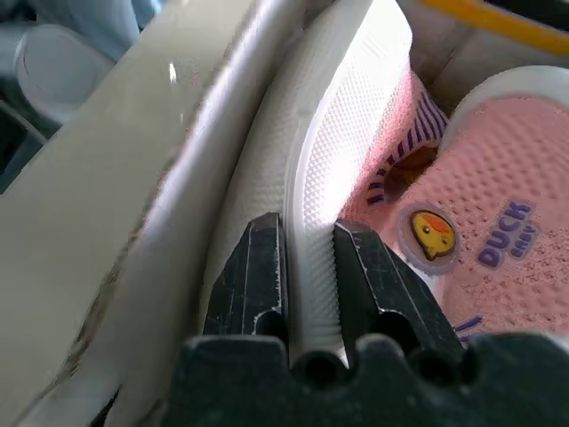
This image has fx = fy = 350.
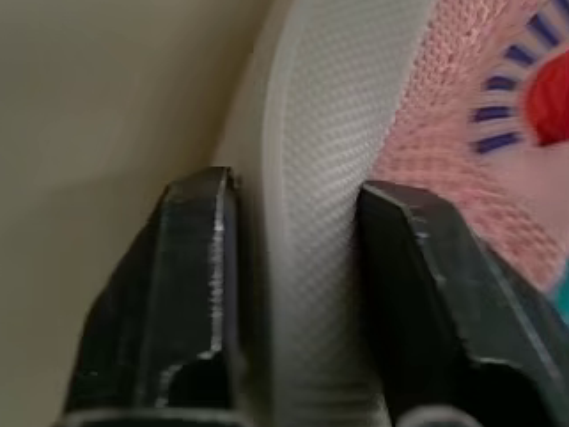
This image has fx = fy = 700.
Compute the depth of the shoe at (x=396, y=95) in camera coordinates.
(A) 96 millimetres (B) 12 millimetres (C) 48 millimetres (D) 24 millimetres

(A) 96 millimetres

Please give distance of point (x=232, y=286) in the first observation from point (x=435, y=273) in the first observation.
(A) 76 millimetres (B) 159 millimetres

(A) 76 millimetres

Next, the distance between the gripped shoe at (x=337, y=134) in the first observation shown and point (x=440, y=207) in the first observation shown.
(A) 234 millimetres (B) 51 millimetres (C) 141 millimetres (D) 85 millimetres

(B) 51 millimetres

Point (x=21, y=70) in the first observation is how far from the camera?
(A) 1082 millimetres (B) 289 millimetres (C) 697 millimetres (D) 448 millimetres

(B) 289 millimetres

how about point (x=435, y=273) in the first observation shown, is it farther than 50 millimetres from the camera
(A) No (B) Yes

(B) Yes

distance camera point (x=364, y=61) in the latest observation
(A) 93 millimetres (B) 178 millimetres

(A) 93 millimetres

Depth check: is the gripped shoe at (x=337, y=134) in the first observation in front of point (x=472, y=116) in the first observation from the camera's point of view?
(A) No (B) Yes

(B) Yes

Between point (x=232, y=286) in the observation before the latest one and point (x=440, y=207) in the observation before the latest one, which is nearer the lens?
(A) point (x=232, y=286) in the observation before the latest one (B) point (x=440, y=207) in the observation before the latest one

(A) point (x=232, y=286) in the observation before the latest one

